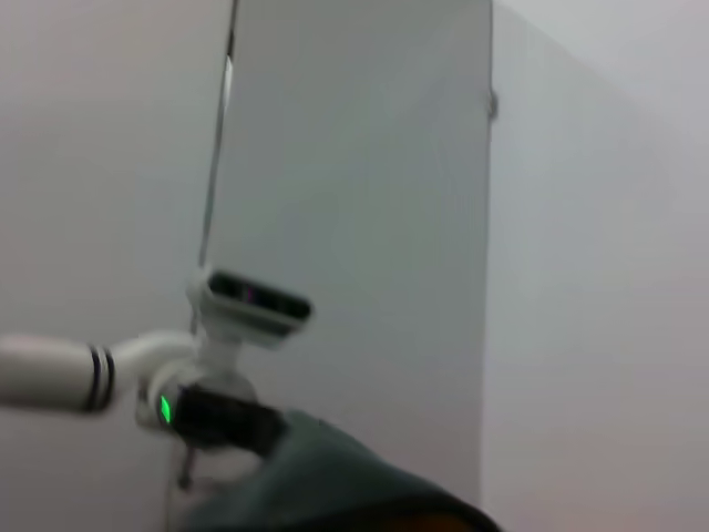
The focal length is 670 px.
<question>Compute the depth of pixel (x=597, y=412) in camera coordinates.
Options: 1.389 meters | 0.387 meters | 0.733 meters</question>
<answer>0.733 meters</answer>
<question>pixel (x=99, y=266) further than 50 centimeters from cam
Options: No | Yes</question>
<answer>Yes</answer>
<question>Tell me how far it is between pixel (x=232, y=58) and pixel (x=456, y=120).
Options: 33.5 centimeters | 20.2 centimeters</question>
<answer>33.5 centimeters</answer>
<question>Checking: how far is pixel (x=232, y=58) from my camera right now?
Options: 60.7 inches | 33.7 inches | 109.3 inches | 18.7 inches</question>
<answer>33.7 inches</answer>
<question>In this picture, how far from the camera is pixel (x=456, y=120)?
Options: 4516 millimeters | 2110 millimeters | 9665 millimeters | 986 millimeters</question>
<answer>986 millimeters</answer>
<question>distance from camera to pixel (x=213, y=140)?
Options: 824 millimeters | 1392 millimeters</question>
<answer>824 millimeters</answer>
